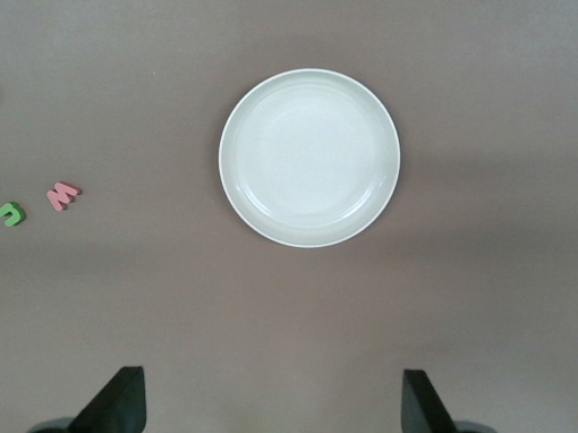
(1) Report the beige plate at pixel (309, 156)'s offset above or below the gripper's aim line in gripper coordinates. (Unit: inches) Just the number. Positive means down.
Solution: -3.6
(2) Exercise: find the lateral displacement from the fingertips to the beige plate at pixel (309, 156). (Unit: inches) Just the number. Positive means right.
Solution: 0.7
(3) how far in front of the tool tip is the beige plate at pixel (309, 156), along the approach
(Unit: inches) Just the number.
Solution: 13.6
